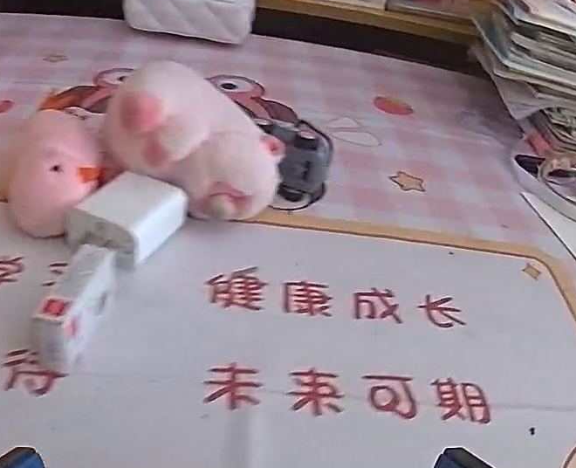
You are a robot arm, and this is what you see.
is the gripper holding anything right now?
no, nothing
how far away is the white charger block seen at (129, 218) from the camera in this shot
A rough figure will do. Reply in plain English.
Close to 32 cm.
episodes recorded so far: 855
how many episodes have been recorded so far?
855 episodes
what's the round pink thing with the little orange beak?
it looks like a pink plush bird toy.
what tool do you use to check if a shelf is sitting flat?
a spirit level
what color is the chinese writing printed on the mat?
red
